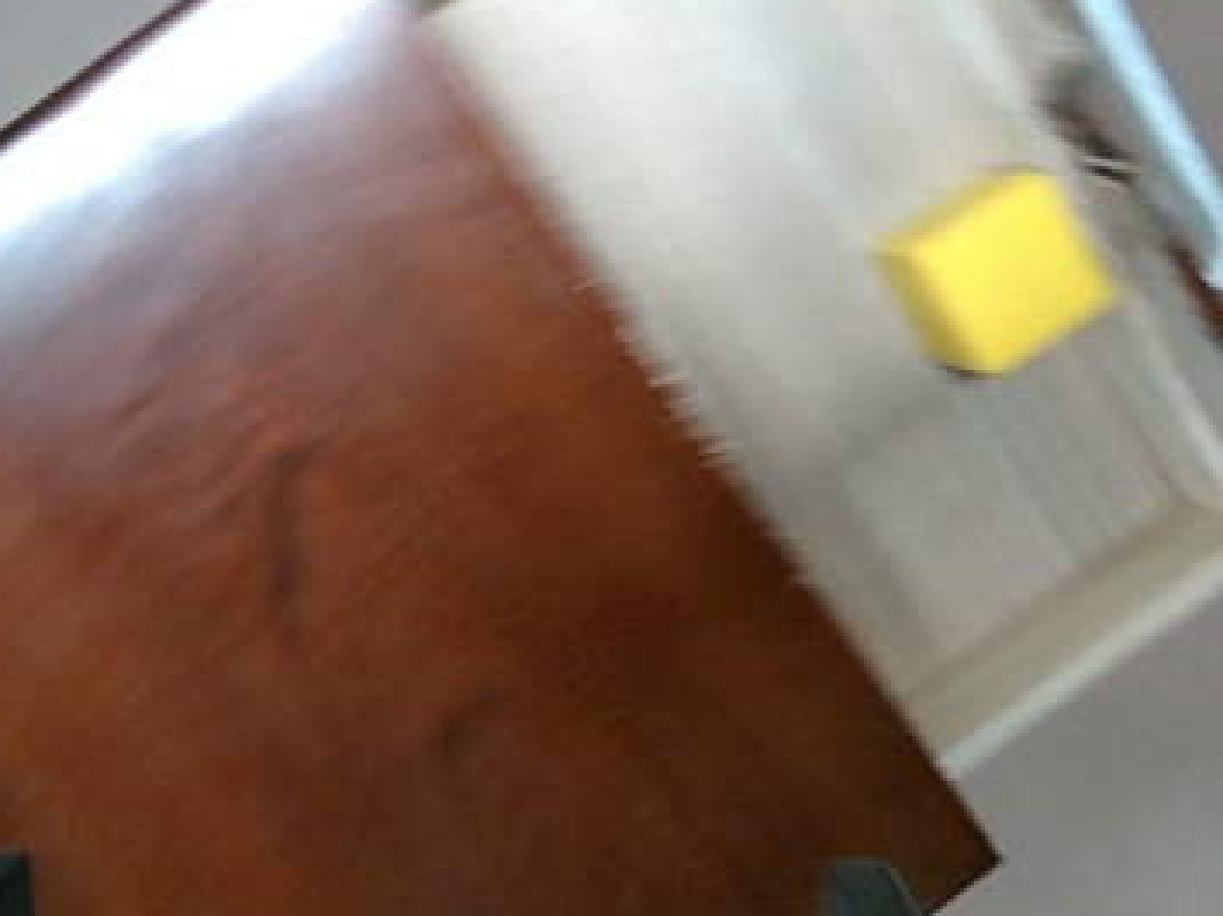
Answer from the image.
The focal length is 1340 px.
the block measured width ... 6.2cm
lens-to-block distance ... 43.9cm
